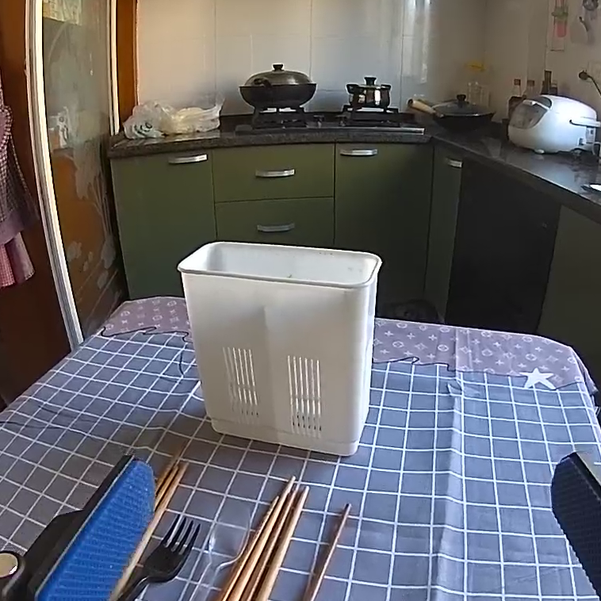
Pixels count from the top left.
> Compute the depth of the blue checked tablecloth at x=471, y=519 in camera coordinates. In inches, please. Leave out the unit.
13.3
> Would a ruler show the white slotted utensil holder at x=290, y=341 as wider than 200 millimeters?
no
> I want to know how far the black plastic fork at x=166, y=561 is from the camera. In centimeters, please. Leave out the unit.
29.3
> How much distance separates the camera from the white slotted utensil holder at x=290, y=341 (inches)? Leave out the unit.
13.7
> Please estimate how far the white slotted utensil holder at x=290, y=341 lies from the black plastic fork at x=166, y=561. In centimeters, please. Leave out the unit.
18.2
